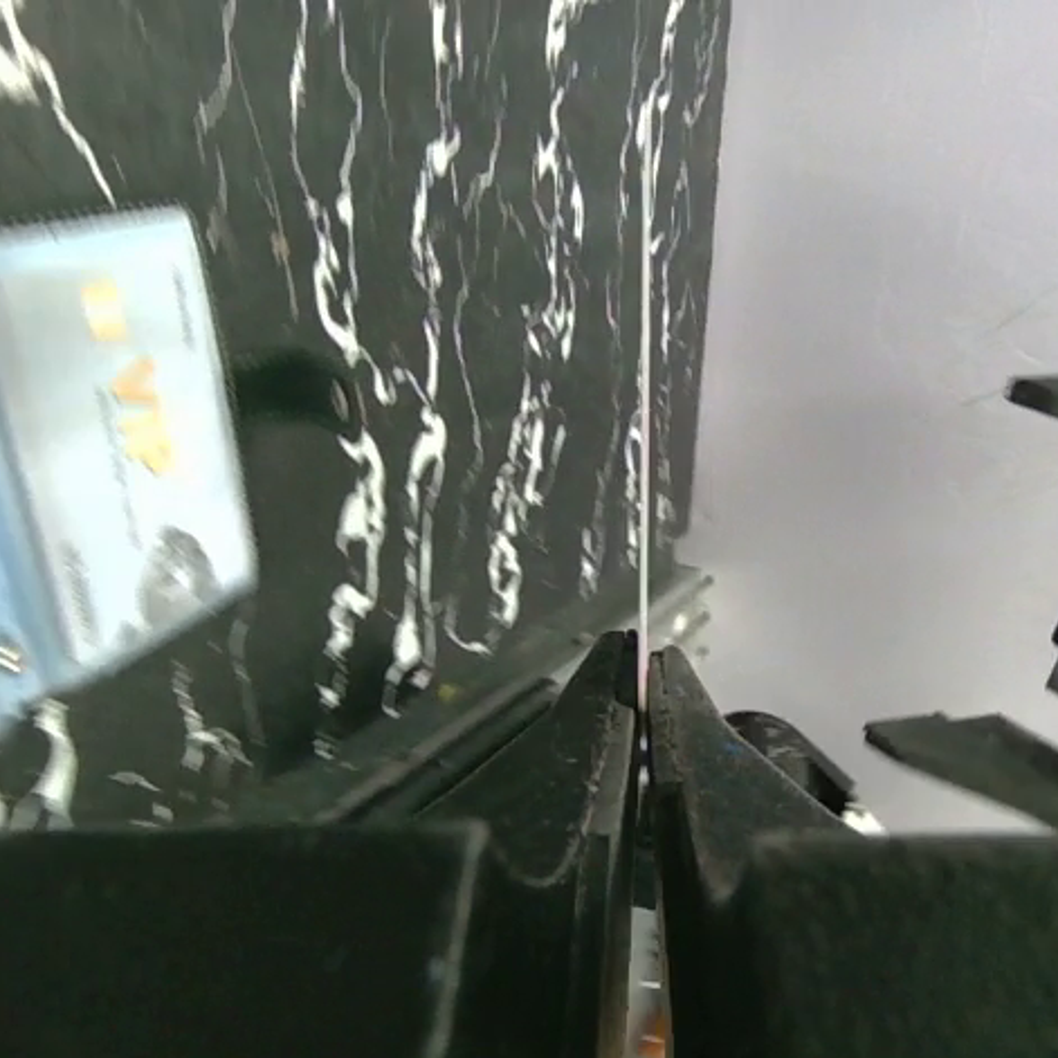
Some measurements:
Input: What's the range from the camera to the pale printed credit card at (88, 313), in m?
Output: roughly 0.209m
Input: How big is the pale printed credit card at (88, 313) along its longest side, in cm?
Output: roughly 9.3cm
